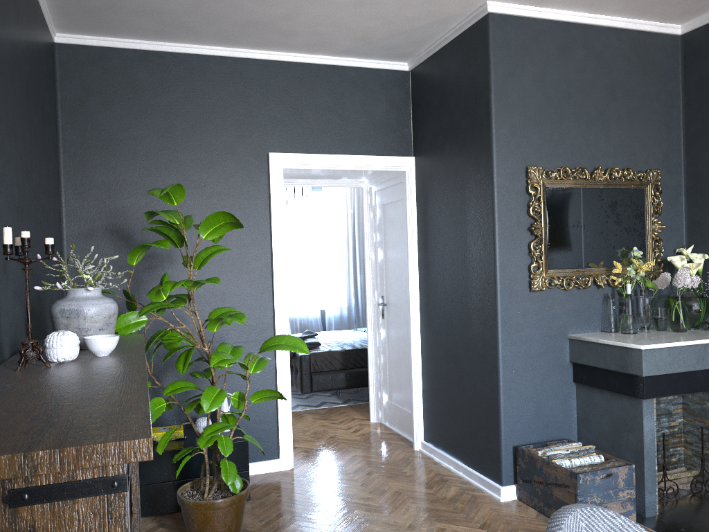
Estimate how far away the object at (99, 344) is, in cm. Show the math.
Edges: (44, 343), (117, 343)
Real size ≈ 24.9 cm
Size in the image = 117 - 44 = 73 px
Focal length ≈ 610 px
Distance from the camera = focal length × real size / size in the image = 610 × 24.9 / 73 = 208.1 cm
